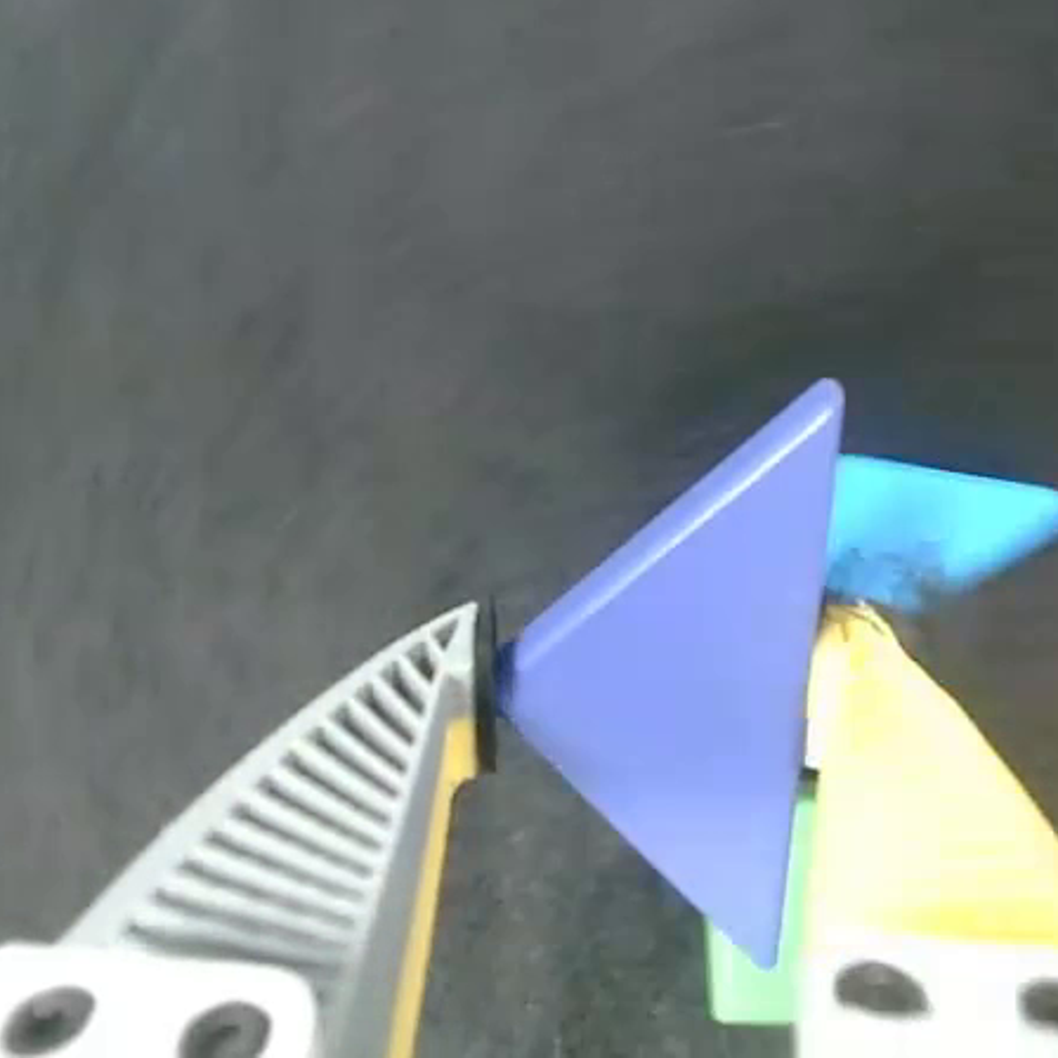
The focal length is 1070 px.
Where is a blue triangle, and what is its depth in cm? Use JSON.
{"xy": [655, 686], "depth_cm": 11.6}
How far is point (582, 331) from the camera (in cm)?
15.7
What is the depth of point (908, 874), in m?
0.086
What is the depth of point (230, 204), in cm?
16.2
